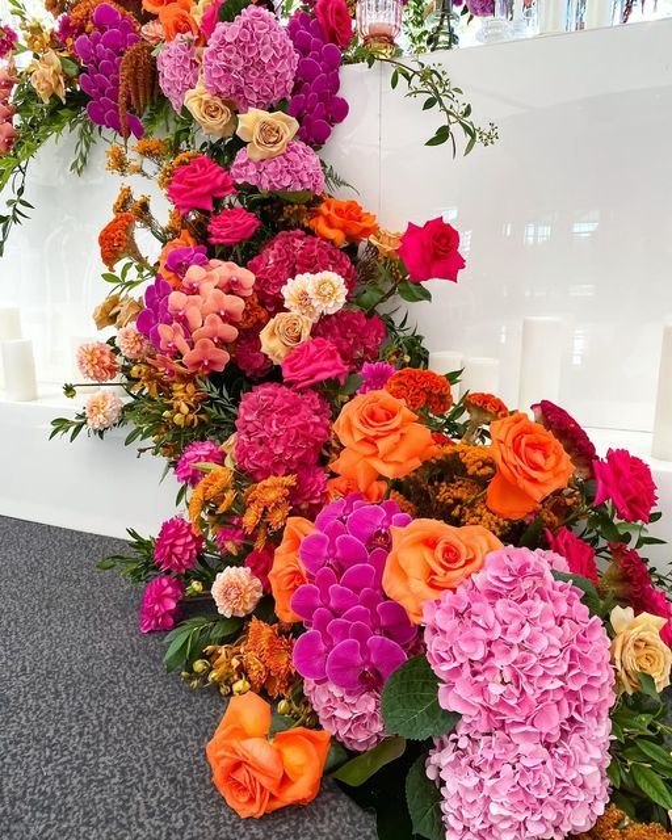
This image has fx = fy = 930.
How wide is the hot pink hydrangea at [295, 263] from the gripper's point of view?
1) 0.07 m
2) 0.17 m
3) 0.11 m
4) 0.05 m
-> 2
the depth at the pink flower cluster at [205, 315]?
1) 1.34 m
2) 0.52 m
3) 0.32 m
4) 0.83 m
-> 1
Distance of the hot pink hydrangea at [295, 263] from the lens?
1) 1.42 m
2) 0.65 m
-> 1
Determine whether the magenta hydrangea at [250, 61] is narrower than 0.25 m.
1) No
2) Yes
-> 2
